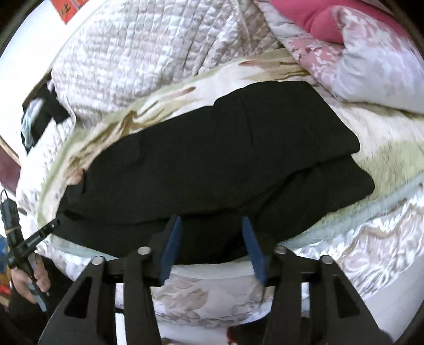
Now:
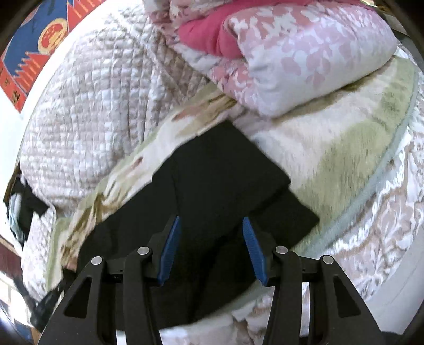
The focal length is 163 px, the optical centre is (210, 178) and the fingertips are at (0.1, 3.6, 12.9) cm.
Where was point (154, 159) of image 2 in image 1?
[211, 91]
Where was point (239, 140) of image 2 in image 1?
[317, 101]
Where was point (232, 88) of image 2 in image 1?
[311, 61]
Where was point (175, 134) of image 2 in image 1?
[241, 76]
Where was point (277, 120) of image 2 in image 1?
[347, 103]
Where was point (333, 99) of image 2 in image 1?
[392, 114]
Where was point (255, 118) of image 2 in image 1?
[326, 93]
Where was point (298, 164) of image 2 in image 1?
[362, 143]
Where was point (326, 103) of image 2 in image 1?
[386, 114]
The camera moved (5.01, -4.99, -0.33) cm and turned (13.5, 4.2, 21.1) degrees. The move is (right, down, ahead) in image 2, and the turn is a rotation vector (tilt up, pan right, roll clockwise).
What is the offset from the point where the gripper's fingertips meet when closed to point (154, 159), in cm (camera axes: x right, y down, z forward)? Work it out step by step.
Match in image 1: (211, 91)
Lens distortion: noticeable, but triangulation still works here
With the camera's turn undone = (211, 91) rotated by (-13.5, -4.2, -21.1) degrees = (177, 141)
Disparity in x = 177 - 154 = 23 px
Pixels from centre = 177 - 210 = -33 px
Depth = (focal length * move right - pixels from centre * move ahead) / disparity = (163 * 5.01 - (-33) * (-0.33)) / 23 = (816.63 - 10.89) / 23 = 805.74 / 23 = 35.0 cm
Right of the camera ≈ -12.5 cm
Down from the camera ≈ -4.1 cm
Offset = (right, down, depth) - fingertips = (-12.5, -4.1, 35.0) - (0.1, 3.6, 12.9) = (-12.6, -7.7, 22.1) cm
Would closing now pinch that exact spot? no
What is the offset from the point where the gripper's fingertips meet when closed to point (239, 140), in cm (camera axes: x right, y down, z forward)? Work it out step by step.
Match in image 1: (317, 101)
Lens distortion: too large to triangulate
Depth ≈ 18.6 cm
Right of the camera = (x - centre x) * depth / focal length = (239 - 210) * 18.6 / 163 = 3.3 cm
Down from the camera = (y - centre y) * depth / focal length = (140 - 178) * 18.6 / 163 = -4.3 cm
Offset = (right, down, depth) - fingertips = (3.3, -4.3, 18.6) - (0.1, 3.6, 12.9) = (3.2, -7.9, 5.7) cm
Would closing now pinch that exact spot? no
